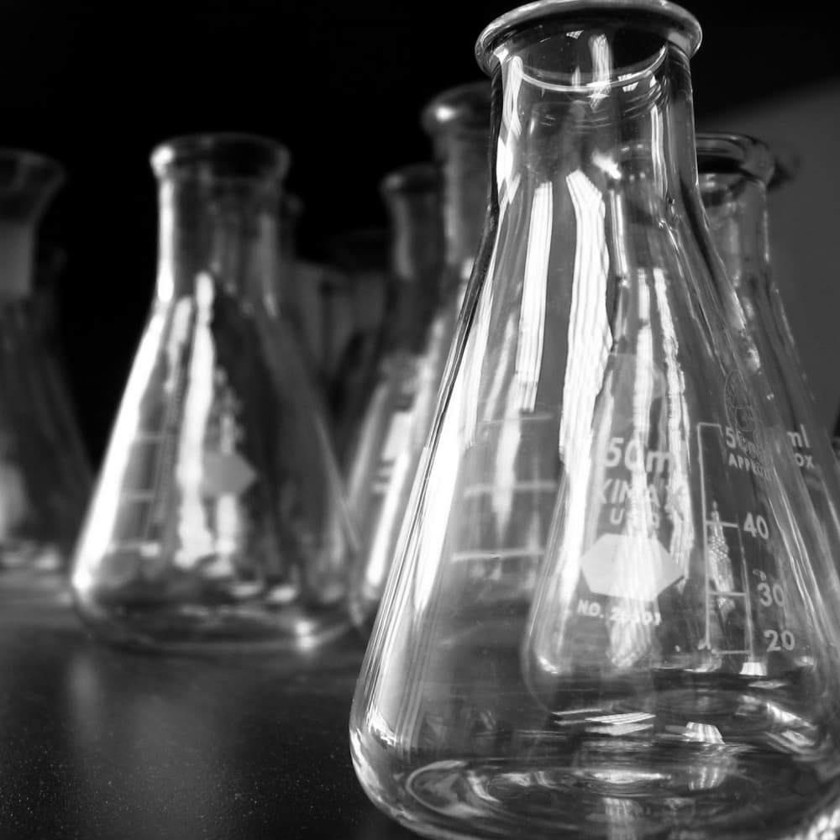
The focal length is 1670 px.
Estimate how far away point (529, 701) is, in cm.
17.2
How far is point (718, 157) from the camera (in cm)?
20.5
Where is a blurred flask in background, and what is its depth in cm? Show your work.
Position in the image: (219, 436)
Opposite edges: (215, 646), (223, 138)
Size in pixels = sqrt((223 - 215)^2 + (646 - 138)^2) = 508 px
Actual size ≈ 8.0 cm
Distance from the camera = focal length * actual size / size in pixels = 1670 * 8.0 / 508 = 26.3 cm
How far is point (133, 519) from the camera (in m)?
0.257
